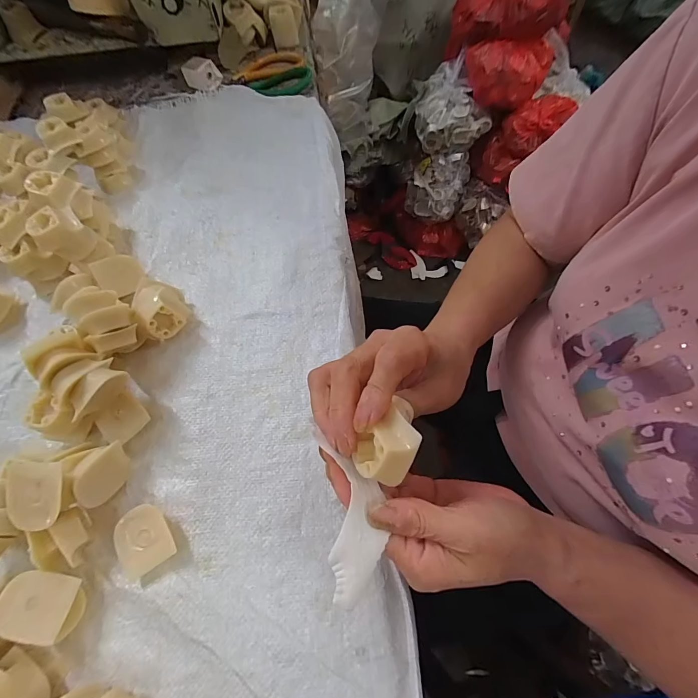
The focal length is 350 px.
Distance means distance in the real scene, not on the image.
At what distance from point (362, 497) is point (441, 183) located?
45.15 inches

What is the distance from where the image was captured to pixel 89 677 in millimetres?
256

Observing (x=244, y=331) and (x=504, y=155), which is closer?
(x=244, y=331)

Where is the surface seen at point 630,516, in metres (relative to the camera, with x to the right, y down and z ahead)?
(0.187, 0.112, 0.235)

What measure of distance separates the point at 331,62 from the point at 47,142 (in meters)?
0.792

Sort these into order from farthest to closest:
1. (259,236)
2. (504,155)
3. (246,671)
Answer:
(504,155) → (259,236) → (246,671)

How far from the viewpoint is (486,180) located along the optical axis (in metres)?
1.133

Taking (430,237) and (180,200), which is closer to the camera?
(180,200)

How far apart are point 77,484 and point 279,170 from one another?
0.395 m

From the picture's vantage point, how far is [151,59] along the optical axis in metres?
0.531

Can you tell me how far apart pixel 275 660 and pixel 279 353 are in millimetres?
239

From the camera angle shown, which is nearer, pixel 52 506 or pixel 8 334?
pixel 52 506

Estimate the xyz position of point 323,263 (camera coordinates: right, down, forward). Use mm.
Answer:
(-29, -95, 392)

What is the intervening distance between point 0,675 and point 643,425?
1.417ft

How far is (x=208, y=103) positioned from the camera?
495 mm

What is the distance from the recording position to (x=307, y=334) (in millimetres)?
358

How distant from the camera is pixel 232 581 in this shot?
27.3cm

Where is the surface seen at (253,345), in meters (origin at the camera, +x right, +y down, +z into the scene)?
(-0.096, -0.004, 0.357)

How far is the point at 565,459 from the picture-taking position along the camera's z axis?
29.0 cm

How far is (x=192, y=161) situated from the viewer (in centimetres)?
45.5

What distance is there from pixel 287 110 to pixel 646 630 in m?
0.631

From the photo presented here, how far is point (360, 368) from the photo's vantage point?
207mm

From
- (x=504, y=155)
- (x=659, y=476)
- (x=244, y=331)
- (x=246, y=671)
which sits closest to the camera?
(x=659, y=476)
